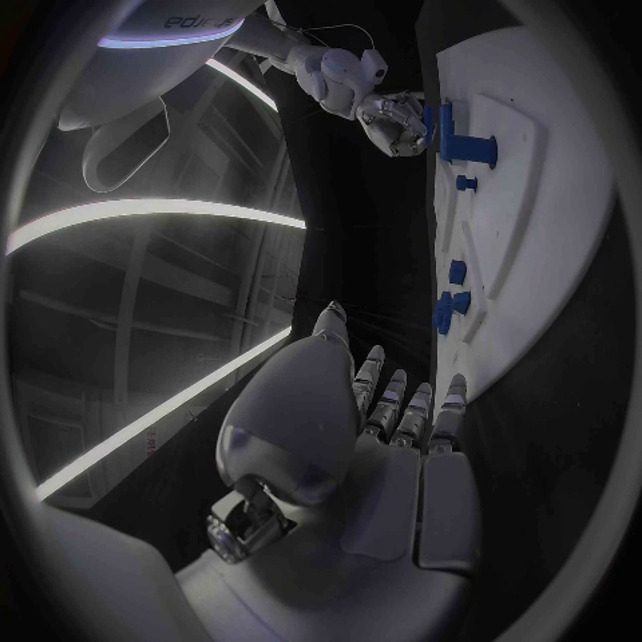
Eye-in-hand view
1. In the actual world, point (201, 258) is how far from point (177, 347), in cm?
96.3
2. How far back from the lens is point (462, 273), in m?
0.164
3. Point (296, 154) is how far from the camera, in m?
1.341
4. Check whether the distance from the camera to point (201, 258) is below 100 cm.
Nope
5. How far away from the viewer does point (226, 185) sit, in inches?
84.5
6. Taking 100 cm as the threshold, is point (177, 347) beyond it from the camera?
Yep
